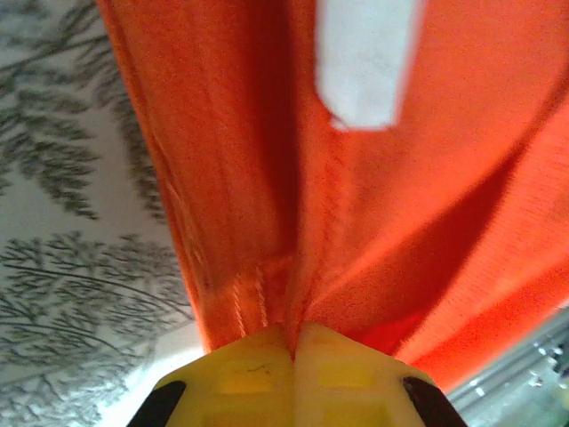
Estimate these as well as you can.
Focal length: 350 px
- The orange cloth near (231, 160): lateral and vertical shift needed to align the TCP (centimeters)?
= 1.3 to the left, 5.1 up
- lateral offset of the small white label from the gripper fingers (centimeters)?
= 1.3 to the right
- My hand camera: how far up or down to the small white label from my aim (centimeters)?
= 7.0 up
